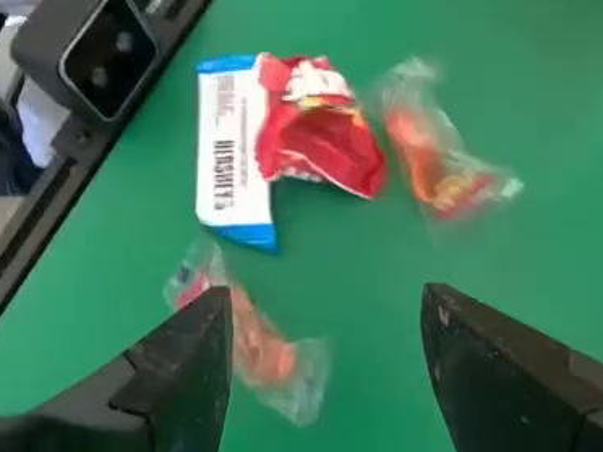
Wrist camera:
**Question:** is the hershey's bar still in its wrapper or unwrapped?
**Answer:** still in its wrapper

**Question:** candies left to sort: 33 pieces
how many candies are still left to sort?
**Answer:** 33 pieces

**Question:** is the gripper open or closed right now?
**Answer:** the gripper is open, with a wide gap between its fingers.

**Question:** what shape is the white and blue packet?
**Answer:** a long rectangle

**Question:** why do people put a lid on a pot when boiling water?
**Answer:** the lid keeps the heat in so the water boils faster.

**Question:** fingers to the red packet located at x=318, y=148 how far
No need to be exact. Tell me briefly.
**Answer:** 10 cm.

